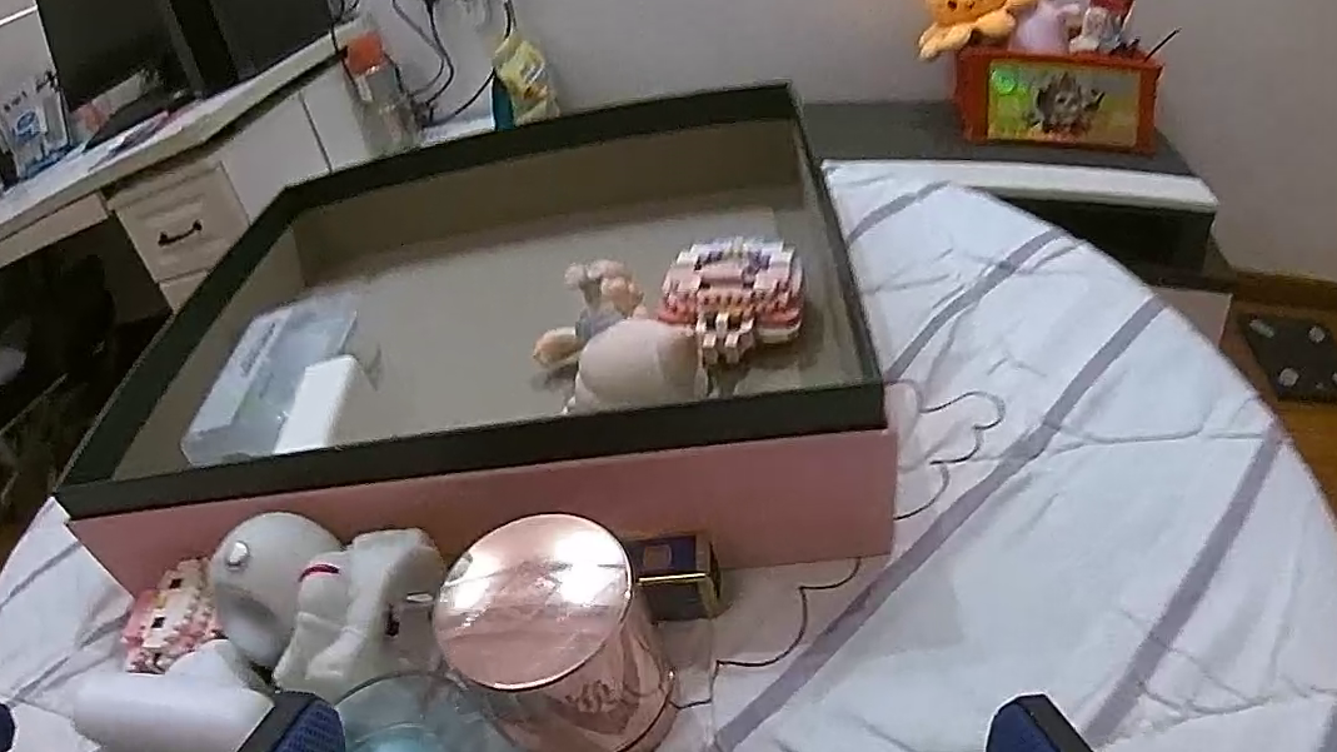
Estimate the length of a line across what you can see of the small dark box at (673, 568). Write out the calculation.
True span: about 2.3 cm
Edge pixels: (670, 536), (679, 621)
Apparent span = sqrt((679 - 670)^2 + (621 - 536)^2) = 85 px
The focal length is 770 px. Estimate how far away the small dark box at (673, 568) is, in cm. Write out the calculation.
Distance from the camera = focal length * true span / apparent span = 770 * 2.3 / 85 = 20.8 cm
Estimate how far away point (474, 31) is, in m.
1.240
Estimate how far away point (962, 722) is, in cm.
16.4
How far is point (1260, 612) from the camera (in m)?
0.159
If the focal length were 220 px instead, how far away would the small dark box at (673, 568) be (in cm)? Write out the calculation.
Distance from the camera = focal length * true span / apparent span = 220 * 2.3 / 85 = 6.0 cm
